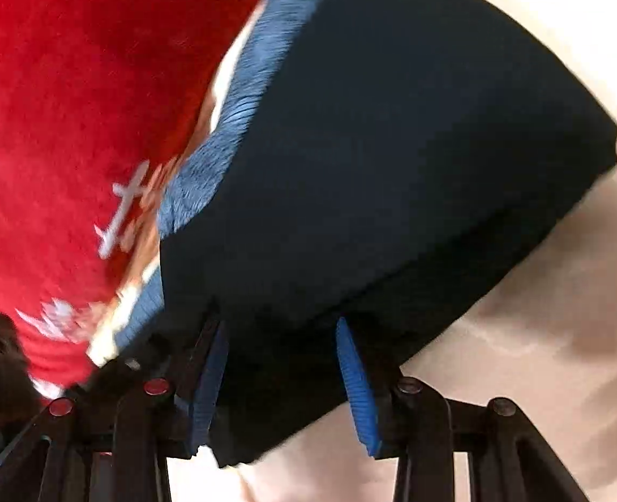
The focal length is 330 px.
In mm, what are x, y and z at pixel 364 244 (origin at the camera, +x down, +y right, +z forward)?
(-3, 24, 139)

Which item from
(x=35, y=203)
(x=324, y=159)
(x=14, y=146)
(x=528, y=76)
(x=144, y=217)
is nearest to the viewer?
(x=528, y=76)

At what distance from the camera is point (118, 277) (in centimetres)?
41.7

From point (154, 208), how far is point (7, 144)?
184 mm

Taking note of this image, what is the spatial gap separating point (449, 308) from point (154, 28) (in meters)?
0.242

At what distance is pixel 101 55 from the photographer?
0.168 metres

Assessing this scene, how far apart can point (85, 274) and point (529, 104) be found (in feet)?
1.575

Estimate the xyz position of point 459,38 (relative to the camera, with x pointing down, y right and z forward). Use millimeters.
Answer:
(-85, 64, 104)

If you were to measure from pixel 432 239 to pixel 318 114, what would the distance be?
0.249 ft

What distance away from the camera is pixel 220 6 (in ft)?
0.579

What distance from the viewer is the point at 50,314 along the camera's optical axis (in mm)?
432

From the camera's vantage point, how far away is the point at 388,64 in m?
0.124

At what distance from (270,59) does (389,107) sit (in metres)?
0.076

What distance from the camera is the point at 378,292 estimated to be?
5.43 inches

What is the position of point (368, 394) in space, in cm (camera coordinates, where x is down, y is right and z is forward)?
(3.8, 1.6, 8.1)

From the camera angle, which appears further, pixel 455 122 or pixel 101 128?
pixel 101 128

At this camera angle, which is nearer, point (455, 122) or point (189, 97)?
point (455, 122)

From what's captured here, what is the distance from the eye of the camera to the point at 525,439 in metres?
0.058

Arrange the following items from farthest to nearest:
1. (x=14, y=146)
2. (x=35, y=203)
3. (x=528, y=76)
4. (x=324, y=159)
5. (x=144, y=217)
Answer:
1. (x=144, y=217)
2. (x=35, y=203)
3. (x=14, y=146)
4. (x=324, y=159)
5. (x=528, y=76)

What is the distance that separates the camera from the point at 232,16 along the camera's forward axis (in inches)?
7.44

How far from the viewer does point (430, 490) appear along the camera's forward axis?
0.048 metres

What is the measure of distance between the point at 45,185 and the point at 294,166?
0.879ft
